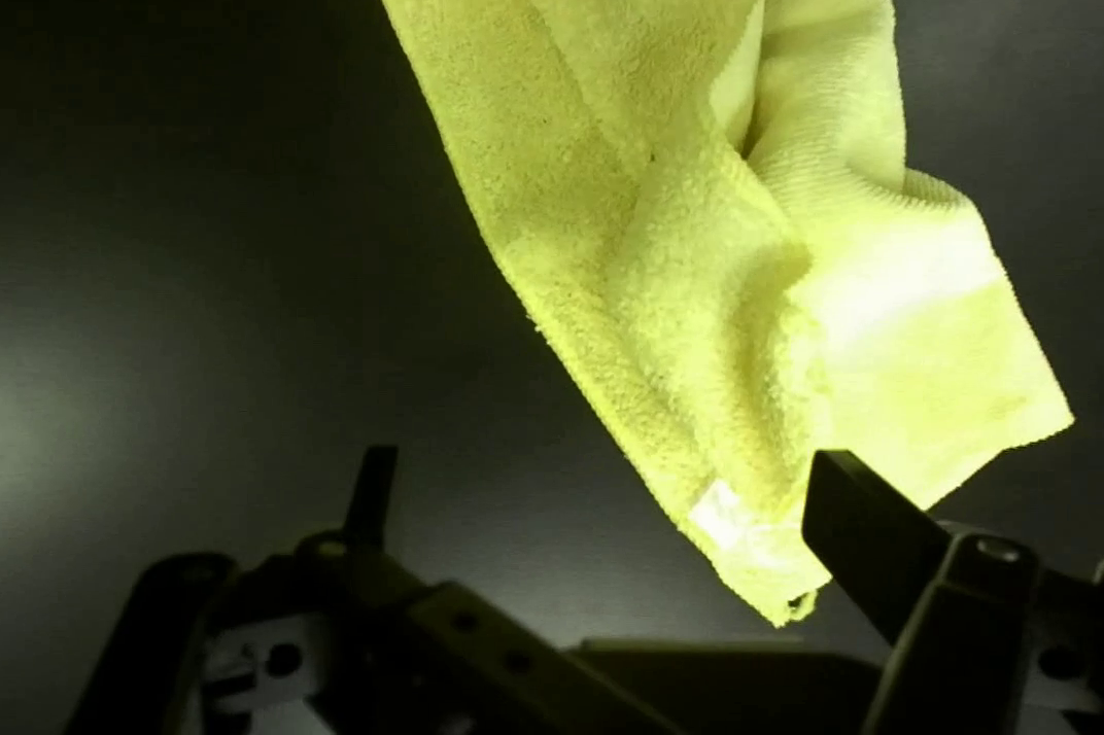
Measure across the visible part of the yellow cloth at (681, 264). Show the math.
Real span ≈ 12.3 cm
Endpoints: (538, 327), (904, 167)
Apparent span = √((904 − 538)² + (327 − 167)²) = 399 px
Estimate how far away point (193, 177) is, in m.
0.250
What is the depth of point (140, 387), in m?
0.255
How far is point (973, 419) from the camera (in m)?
0.245
